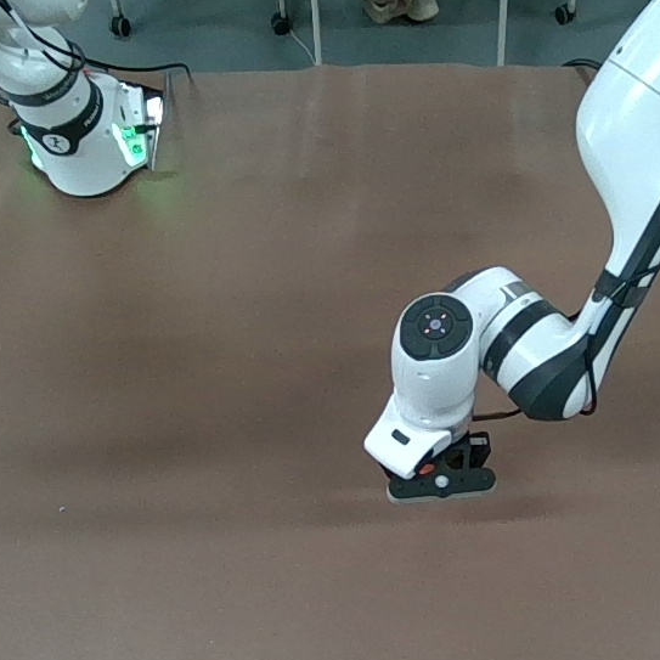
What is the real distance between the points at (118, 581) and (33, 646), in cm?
13.1
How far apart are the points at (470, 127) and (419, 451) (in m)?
0.706
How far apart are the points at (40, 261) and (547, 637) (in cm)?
95.0
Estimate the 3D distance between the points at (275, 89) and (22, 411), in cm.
67.7
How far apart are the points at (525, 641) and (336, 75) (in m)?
0.970
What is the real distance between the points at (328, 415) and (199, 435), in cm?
18.6
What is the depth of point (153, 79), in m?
1.359
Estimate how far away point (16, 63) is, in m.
1.058
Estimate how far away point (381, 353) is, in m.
1.188
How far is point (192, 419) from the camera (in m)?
1.157
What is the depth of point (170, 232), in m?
1.273
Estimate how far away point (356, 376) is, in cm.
117.4
